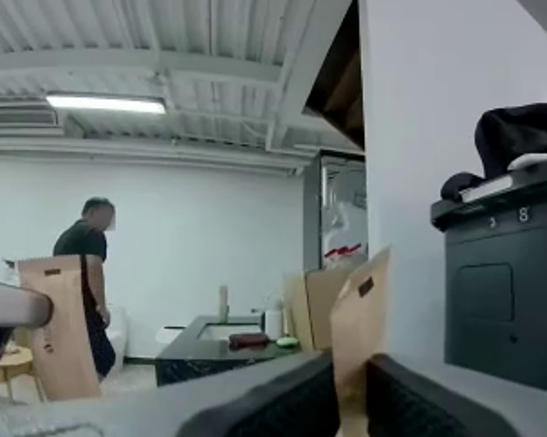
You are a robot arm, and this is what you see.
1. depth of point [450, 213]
About 56.0 centimeters from the camera.
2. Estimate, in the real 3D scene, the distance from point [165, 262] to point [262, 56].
Best guess: 260.2 centimeters.
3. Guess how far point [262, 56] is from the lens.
223.3 centimeters or so.
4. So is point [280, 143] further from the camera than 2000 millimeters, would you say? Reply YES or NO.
YES
